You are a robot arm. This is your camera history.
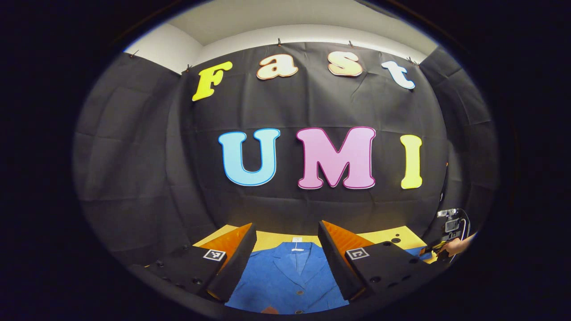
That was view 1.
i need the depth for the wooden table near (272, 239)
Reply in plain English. Its depth is about 66cm.
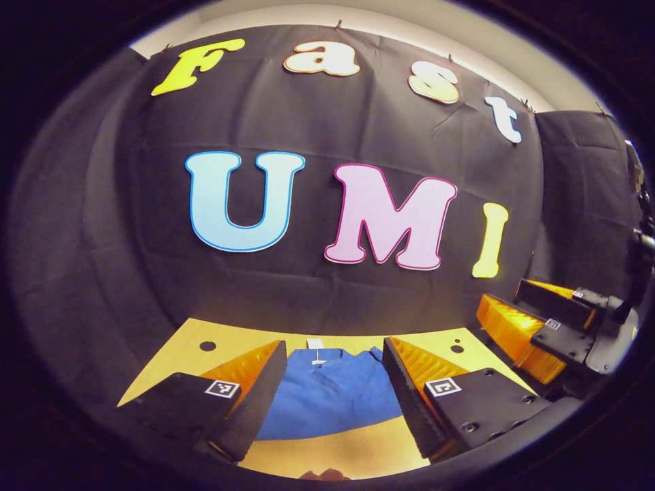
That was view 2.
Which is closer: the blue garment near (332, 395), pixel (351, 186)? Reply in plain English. The blue garment near (332, 395) sits closer.
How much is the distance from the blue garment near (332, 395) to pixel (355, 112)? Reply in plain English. Roughly 80cm in a straight line.
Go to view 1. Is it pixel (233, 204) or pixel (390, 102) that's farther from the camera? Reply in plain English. Pixel (233, 204) is farther.
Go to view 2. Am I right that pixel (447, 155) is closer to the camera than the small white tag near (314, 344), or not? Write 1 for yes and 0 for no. 1
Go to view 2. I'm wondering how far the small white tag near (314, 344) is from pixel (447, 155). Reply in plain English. Around 78cm.
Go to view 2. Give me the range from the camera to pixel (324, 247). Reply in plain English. Roughly 59cm.
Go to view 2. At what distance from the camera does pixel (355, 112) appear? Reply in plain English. Looks like 47cm.
